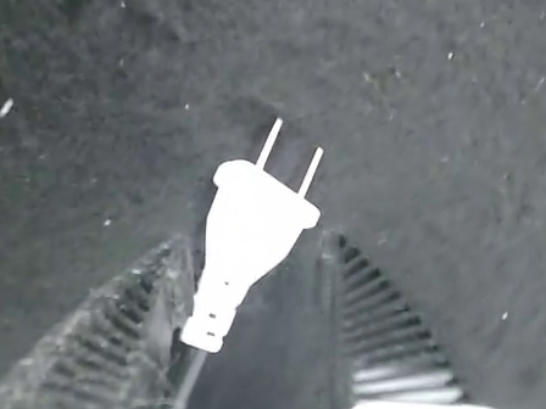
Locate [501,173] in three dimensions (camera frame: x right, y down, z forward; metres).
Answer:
(0.061, -0.008, 0.151)

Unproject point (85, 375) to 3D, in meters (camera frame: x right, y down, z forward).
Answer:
(-0.029, 0.027, 0.087)

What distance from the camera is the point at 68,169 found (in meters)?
0.119

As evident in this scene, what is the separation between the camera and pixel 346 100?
135 mm

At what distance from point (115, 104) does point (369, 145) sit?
62 mm

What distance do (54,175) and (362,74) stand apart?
76mm

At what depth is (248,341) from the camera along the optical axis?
0.138 metres

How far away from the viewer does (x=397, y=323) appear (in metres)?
0.100

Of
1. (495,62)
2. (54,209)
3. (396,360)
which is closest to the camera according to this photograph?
(396,360)

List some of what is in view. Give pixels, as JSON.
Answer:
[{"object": "white plug", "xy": [250, 222]}]

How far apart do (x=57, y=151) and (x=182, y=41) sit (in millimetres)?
37

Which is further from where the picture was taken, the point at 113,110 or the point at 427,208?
the point at 427,208

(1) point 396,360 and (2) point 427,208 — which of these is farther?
(2) point 427,208

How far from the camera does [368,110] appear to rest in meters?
0.137

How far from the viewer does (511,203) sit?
0.154 meters

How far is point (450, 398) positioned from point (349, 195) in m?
0.062

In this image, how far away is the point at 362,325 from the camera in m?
0.099

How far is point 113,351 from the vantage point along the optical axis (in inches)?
3.62
